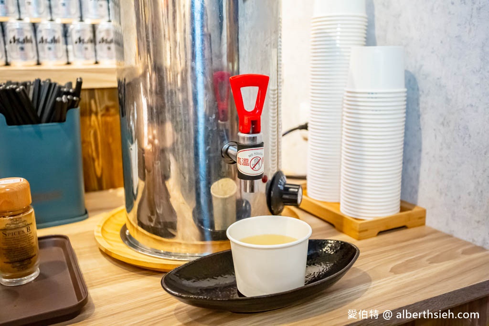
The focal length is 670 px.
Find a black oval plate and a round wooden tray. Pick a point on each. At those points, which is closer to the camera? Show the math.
Black oval plate: pixel (226, 294), depth: about 74.4 cm
Round wooden tray: pixel (129, 255), depth: about 82.5 cm
Compare the depths: 74.4 < 82.5
Closer: black oval plate
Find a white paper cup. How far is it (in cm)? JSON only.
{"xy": [269, 258], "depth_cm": 70.3}
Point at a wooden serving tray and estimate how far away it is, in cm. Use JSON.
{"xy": [364, 226], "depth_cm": 88.9}
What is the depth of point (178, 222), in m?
0.821
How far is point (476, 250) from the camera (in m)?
0.846
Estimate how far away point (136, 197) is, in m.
0.852
